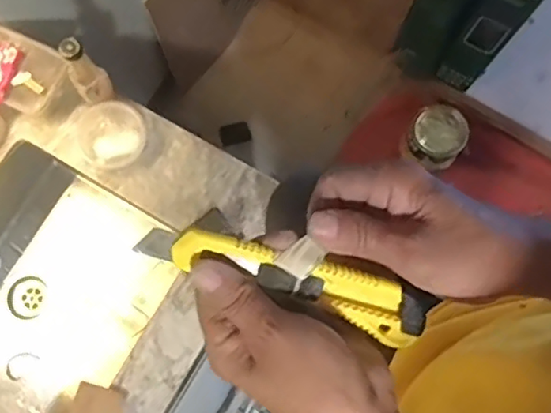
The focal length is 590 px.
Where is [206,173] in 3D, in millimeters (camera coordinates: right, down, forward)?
(-119, -57, 1013)

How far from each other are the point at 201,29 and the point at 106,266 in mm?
1046

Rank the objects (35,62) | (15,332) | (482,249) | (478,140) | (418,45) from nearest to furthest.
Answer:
(482,249) → (35,62) → (15,332) → (418,45) → (478,140)

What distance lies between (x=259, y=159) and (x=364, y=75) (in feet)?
1.765

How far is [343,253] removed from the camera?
33.2 centimetres

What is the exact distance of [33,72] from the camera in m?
0.967

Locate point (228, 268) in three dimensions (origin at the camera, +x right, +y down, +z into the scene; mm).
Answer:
(-26, 33, 319)

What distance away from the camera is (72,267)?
1217 mm

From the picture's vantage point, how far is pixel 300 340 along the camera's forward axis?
11.81 inches

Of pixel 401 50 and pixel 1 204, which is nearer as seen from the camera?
pixel 1 204

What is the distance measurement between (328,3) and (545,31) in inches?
28.82

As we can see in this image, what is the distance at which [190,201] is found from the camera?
3.232ft

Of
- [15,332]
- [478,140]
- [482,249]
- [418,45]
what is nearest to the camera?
[482,249]

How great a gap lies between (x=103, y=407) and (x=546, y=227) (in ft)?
2.498

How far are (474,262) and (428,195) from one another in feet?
0.137

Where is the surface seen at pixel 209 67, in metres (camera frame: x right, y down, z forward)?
(-0.236, -0.493, 2.071)

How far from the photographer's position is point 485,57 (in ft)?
5.561

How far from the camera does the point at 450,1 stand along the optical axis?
153.5 cm

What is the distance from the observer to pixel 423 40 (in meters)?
1.745

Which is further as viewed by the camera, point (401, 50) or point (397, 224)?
point (401, 50)

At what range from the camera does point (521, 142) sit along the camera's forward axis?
1.977m

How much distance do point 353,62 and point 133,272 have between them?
49.58 inches

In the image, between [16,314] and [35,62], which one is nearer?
[35,62]
